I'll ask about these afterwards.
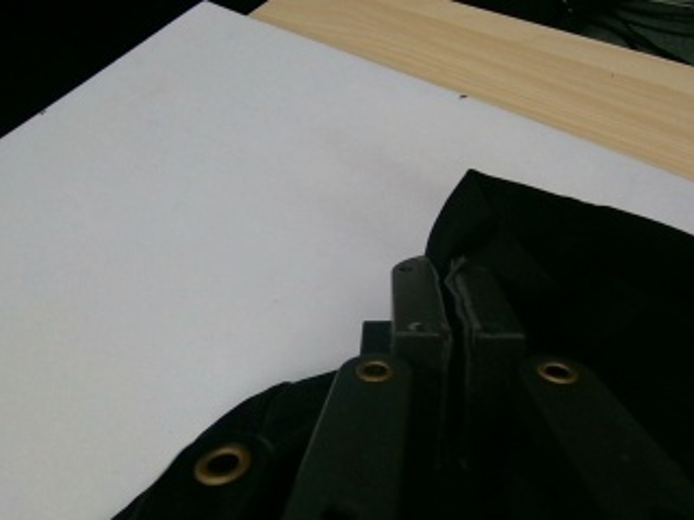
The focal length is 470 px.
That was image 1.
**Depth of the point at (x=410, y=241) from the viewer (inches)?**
The point at (x=410, y=241) sits about 7.0 inches away.

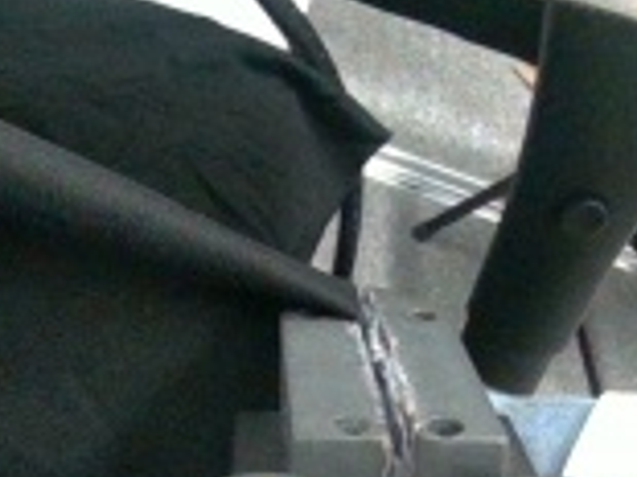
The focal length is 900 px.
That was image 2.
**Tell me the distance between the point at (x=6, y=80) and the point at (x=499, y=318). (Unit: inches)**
That's roughly 13.8 inches.

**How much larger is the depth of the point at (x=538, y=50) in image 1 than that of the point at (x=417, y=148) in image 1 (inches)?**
About 2.1 inches.

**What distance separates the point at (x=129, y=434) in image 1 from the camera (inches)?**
I'd estimate 6.3 inches.

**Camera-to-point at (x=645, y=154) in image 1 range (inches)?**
The camera is 8.0 inches from the point at (x=645, y=154) in image 1.

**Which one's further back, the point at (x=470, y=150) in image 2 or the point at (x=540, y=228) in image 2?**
I'd go with the point at (x=470, y=150) in image 2.

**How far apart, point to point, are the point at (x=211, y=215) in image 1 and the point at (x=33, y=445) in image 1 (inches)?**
Somewhere around 4.0 inches.

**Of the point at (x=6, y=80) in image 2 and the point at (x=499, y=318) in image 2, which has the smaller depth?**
It's the point at (x=6, y=80) in image 2.

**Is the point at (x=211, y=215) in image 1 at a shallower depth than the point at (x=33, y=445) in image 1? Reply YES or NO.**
NO

